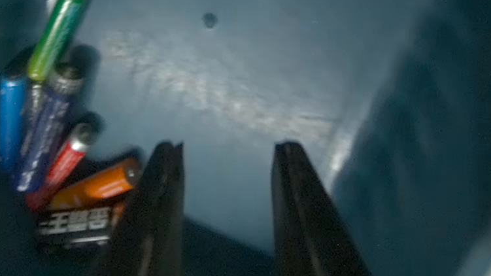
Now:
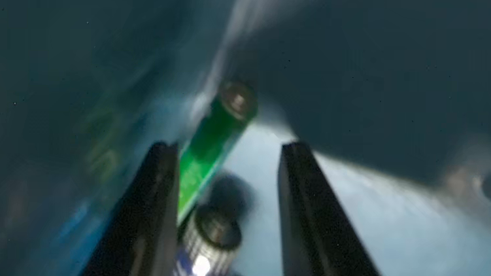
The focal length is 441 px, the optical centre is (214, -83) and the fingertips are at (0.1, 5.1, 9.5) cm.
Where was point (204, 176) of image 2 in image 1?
[60, 40]
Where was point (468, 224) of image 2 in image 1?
[199, 45]
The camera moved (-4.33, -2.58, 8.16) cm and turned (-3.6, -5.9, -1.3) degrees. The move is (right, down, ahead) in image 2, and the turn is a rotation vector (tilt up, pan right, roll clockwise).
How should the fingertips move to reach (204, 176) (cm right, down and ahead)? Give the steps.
In image 1: (60, 40)
Lens distortion: small
With the camera's turn undone = (60, 40) rotated by (3.6, 5.9, 1.3) degrees = (109, 5)
Disparity in y = 5 - 176 = -171 px
Pixels from centre = 5 - (-83) = 88 px
Depth = (focal length × move down - pixels from centre × move ahead) / disparity = (441 × (-2.58) - 88 × 8.16) / (-171) = (-1137.78 - 718.08) / (-171) = -1855.86 / (-171) = 10.9 cm
Right of the camera ≈ -0.3 cm
Down from the camera ≈ 6.0 cm
From the fingertips = (right, down, depth) - fingertips = (-0.3, 6.0, 10.9) - (0.1, 5.1, 9.5) = (-0.4, 0.9, 1.4) cm
Between the fingers? maybe
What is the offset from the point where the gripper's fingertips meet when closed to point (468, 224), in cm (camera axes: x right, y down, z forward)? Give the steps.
In image 1: (199, 45)
Lens distortion: small
With the camera's turn undone = (199, 45) rotated by (3.6, 5.9, 1.3) degrees = (242, 16)
Disparity in x = 242 - 468 = -226 px
Pixels from centre = 242 - 214 = 28 px
Depth = (focal length × move right - pixels from centre × move ahead) / disparity = (441 × (-4.33) - 28 × 8.16) / (-226) = (-1909.53 - 228.48) / (-226) = -2138.01 / (-226) = 9.5 cm
Right of the camera ≈ 5.5 cm
Down from the camera ≈ 6.2 cm
From the fingertips = (right, down, depth) - fingertips = (5.5, 6.2, 9.5) - (0.1, 5.1, 9.5) = (5.4, 1.1, 0.0) cm
Between the fingers? no
